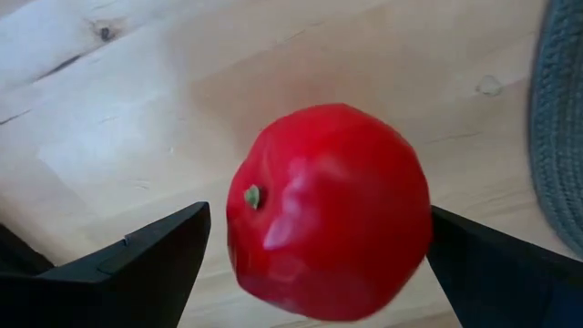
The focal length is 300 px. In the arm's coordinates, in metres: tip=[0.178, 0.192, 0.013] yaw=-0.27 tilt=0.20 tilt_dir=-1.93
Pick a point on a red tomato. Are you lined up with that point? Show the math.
Red tomato: at (330, 211)
Spot straight below the gripper: (320, 218)
Error right in the image ≈ 0.000 m
Error up in the image ≈ 0.026 m
Image right, in the arm's axes = (cos(yaw), sin(yaw)) = (cos(-0.27), sin(-0.27)) = (0.964, -0.267)
Image up, in the arm's axes = (-sin(yaw), cos(yaw)) = (0.267, 0.964)
Move = error right × image right + error up × image up = 0.000 × (0.964, -0.267) + 0.026 × (0.267, 0.964) = (0.007, 0.025) m
Target = tip + move = (0.178, 0.192) + (0.007, 0.025) = (0.185, 0.217) m
Distance to move = √(0.007² + 0.025²) = 0.026 m
Lined up (within 0.02 m)? 0.026 ≥ 0.02, so no
